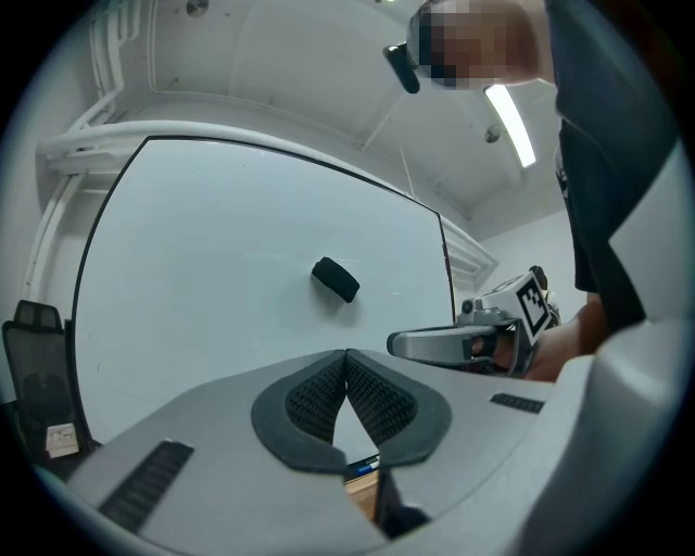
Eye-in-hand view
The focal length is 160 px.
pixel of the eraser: (337, 280)
